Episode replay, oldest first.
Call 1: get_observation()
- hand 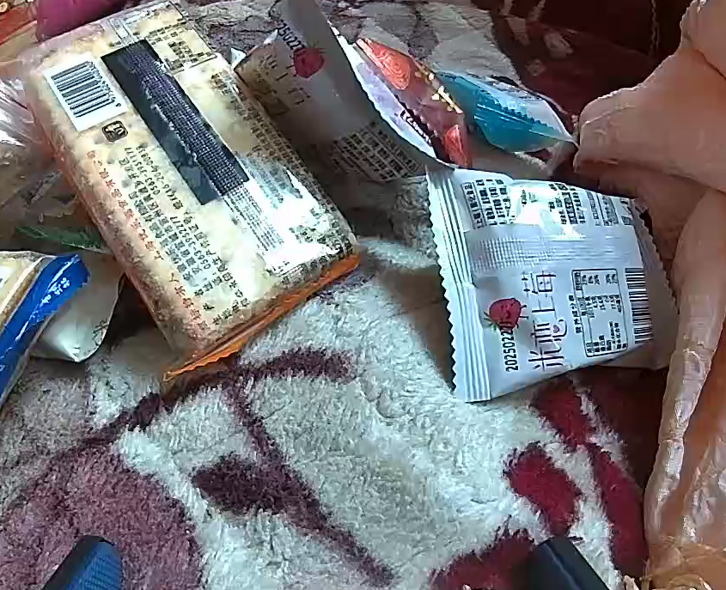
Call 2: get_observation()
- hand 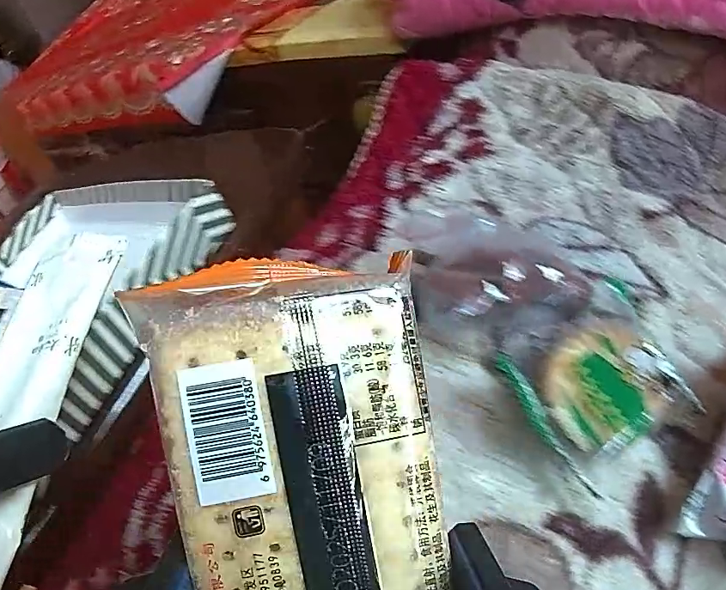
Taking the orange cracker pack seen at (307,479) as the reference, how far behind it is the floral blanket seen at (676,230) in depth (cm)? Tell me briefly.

Just about 17.1 centimeters.

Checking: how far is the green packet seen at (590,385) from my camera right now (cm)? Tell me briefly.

It's about 18.3 centimeters away.

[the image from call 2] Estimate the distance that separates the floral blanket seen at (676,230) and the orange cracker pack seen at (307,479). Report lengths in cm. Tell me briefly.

That's roughly 26.8 centimeters.

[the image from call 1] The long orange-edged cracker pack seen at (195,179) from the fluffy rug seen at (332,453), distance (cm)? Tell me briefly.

About 7.8 centimeters.

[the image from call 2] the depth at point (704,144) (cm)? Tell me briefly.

Somewhere near 29.4 centimeters.

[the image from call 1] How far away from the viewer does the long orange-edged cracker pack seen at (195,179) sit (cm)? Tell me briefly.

Its depth is about 13.1 centimeters.

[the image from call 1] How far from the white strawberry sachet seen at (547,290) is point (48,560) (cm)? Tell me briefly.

About 14.1 centimeters apart.

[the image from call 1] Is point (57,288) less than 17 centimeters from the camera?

yes

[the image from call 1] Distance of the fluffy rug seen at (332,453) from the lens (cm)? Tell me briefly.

Approximately 11.4 centimeters.

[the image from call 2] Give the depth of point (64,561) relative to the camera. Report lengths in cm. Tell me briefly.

I'd estimate 23.0 centimeters.

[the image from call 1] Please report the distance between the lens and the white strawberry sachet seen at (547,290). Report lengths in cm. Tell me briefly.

I'd say 13.4 centimeters.

